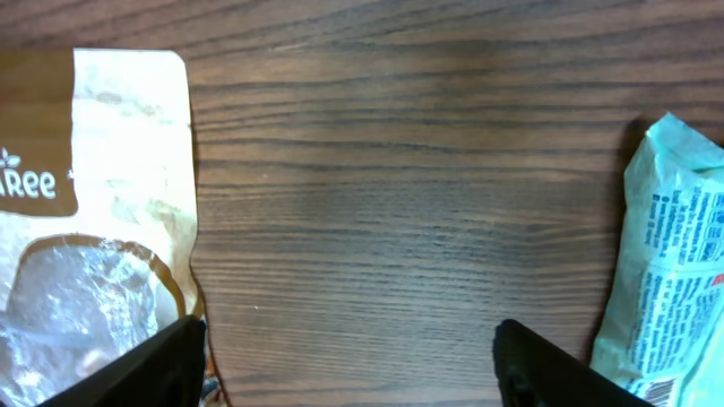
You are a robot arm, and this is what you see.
In a mirror-image copy of this picture, where would the barcode located at (x=664, y=388) be relative to the packet located at (x=98, y=193): left or right? left
If a curtain were drawn across the photo starting from the left edge, would the packet located at (x=98, y=193) be hidden before the centre is? yes
Which image direction, left or right, takes a centred tool away from the barcode located at (x=664, y=388)? left
